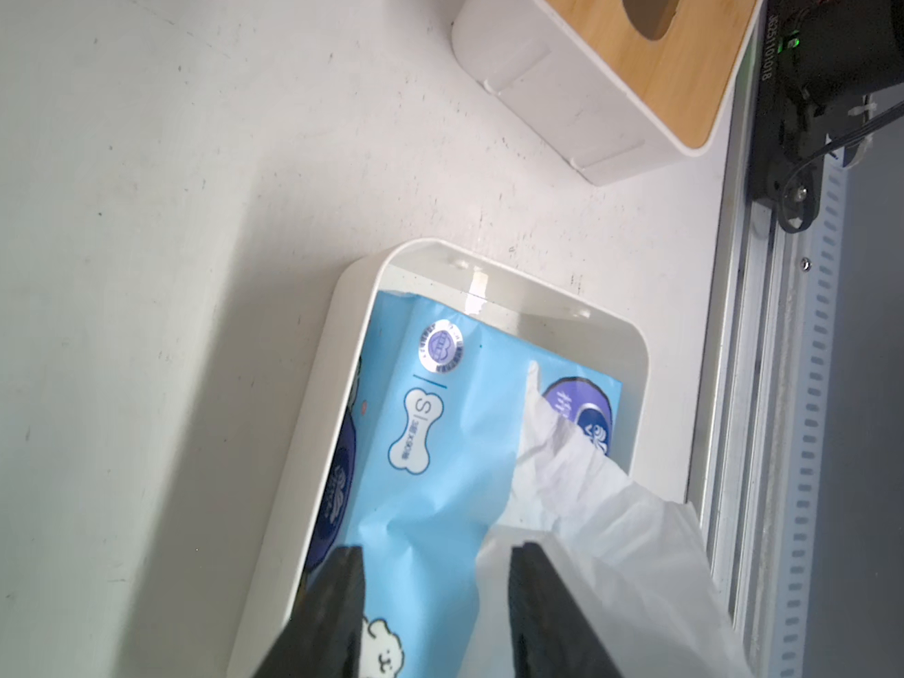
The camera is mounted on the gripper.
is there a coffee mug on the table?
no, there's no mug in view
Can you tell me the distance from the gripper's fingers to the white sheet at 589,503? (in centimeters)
8.0 centimetres
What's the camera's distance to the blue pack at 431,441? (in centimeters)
14.0 centimetres
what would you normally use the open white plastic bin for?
holding or storing things
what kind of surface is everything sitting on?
it's a white tabletop with small dark specks and marks on it.
